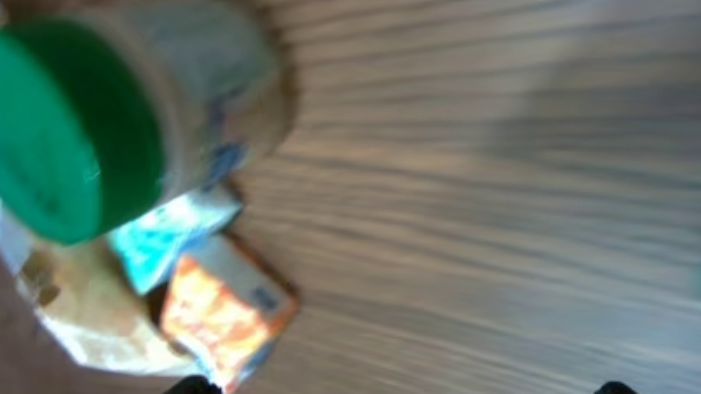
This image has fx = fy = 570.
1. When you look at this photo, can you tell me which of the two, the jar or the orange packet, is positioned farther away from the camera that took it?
the orange packet
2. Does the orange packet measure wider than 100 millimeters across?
no
